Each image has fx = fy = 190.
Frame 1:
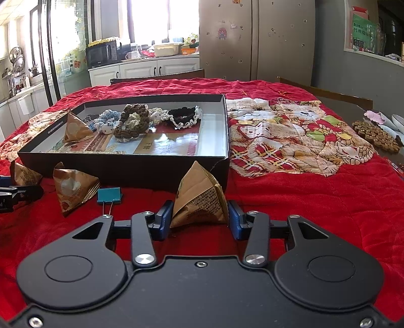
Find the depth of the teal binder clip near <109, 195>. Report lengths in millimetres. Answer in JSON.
{"result_mm": 177}
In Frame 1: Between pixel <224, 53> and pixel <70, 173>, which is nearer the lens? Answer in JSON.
{"result": "pixel <70, 173>"}
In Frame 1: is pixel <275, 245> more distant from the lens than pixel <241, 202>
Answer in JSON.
{"result": false}
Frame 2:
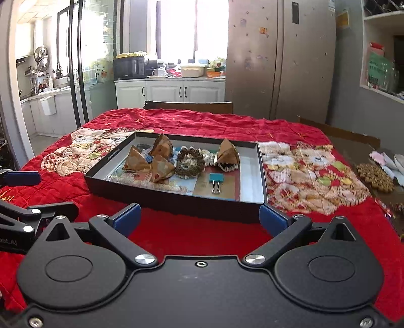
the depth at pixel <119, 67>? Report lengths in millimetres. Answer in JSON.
{"result_mm": 1957}
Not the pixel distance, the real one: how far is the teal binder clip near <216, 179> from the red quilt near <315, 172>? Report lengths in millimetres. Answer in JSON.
{"result_mm": 252}
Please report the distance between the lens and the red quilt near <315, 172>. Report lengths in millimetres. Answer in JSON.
{"result_mm": 394}
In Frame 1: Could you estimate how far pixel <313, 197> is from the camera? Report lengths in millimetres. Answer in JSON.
{"result_mm": 170}
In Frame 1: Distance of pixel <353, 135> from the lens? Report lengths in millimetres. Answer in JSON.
{"result_mm": 278}
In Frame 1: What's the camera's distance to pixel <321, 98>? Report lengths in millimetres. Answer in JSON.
{"result_mm": 552}
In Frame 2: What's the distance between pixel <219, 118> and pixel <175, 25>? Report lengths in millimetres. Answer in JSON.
{"result_mm": 2061}
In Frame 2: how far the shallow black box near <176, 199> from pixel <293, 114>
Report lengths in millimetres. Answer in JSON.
{"result_mm": 1453}
